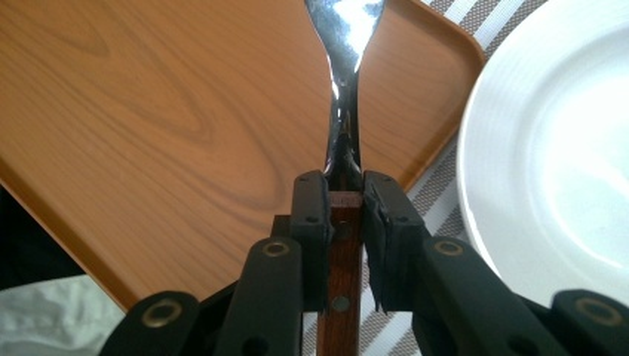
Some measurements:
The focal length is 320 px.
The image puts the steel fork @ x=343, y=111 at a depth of 9.1 centimeters.
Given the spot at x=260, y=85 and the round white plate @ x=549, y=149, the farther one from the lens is the spot at x=260, y=85.
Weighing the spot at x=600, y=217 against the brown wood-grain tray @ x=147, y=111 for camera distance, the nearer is the spot at x=600, y=217.
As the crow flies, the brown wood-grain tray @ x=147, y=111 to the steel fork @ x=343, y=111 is 18.8 centimeters.
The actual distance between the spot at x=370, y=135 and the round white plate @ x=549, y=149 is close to 10.1 centimeters.
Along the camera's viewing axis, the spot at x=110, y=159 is 22.9 centimeters out.
